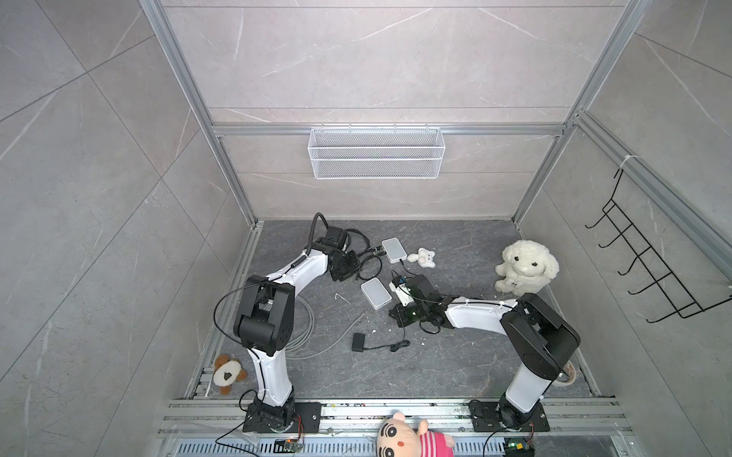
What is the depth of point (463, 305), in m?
0.64
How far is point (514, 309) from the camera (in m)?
0.53
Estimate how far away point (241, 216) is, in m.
1.21
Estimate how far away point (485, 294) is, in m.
1.00
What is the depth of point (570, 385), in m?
0.80
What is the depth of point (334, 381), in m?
0.81
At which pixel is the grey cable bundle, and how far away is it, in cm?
(312, 323), 91.0 cm
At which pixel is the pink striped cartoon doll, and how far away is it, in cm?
(397, 436), 65.7 cm
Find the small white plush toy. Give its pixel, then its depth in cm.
(424, 257), 105.4 cm
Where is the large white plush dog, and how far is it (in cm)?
(526, 269), 87.0 cm
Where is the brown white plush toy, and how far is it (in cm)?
(229, 372), 79.6 cm
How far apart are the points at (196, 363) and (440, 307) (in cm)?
79.5
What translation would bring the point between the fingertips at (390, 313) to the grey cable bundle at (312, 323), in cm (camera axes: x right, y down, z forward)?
-25.7, 2.5, -1.8
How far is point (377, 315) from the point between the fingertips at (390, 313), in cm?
5.0
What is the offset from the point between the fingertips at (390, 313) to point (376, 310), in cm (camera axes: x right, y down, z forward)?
-4.9, -0.4, 2.7
